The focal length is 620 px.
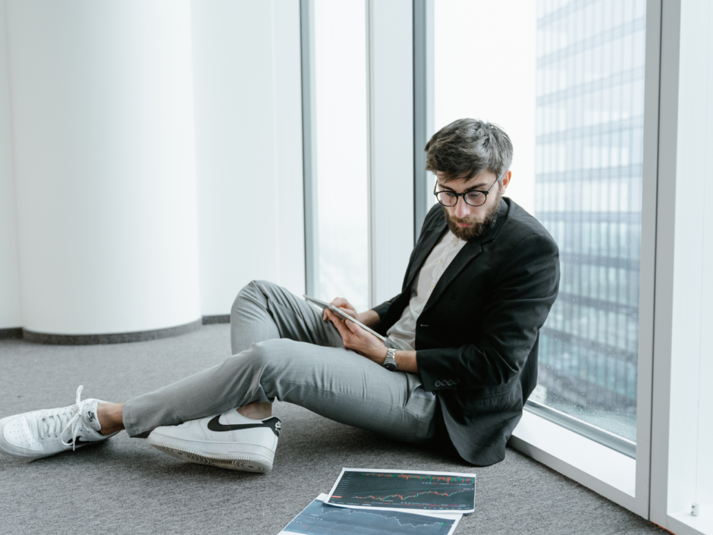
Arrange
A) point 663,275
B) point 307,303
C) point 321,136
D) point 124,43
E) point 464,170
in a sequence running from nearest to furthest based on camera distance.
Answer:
point 663,275 < point 464,170 < point 307,303 < point 124,43 < point 321,136

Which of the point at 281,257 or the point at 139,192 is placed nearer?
the point at 139,192

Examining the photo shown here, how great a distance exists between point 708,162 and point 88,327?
2.97 metres

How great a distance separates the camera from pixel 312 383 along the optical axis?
57.4 inches

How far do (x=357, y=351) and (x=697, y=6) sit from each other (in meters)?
1.05

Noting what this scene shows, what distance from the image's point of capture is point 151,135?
325 centimetres

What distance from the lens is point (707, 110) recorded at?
1.19 meters

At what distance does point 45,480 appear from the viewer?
1.51 metres

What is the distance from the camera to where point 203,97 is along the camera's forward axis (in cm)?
369

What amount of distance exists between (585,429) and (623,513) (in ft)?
1.27

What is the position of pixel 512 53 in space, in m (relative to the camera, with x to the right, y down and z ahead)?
(0.47, -0.65, 1.89)

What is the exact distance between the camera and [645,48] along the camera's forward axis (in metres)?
1.23

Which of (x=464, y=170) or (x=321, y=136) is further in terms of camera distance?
(x=321, y=136)

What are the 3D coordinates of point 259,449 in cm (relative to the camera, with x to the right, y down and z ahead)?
(-23, 43, 145)

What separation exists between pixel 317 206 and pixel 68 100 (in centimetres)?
155

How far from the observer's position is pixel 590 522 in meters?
1.30

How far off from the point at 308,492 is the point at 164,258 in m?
2.21

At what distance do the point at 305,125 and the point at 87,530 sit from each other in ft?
9.99

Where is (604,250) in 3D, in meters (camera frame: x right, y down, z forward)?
(0.62, -0.04, 1.56)

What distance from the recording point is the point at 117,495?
1.43m

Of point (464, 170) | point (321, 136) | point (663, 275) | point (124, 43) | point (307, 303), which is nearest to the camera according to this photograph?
point (663, 275)

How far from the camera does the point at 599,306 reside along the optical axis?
1.60 meters

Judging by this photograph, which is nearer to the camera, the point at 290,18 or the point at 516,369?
the point at 516,369
